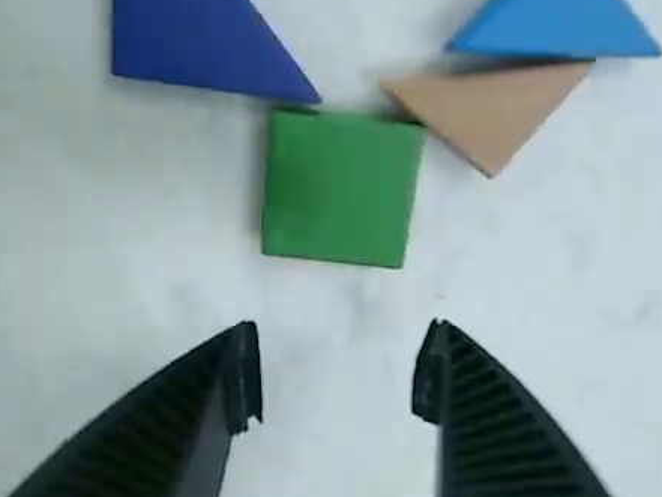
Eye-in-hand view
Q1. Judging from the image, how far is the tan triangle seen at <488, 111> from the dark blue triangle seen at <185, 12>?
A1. 6.9 cm

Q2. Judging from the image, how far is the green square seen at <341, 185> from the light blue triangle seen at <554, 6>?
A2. 5.8 cm

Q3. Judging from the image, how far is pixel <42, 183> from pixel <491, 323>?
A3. 11.9 cm

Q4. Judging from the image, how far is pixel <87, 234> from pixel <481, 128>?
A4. 10.0 cm

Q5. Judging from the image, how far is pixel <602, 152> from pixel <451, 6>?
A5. 5.0 cm

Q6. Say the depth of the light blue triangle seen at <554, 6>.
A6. 14.3 cm

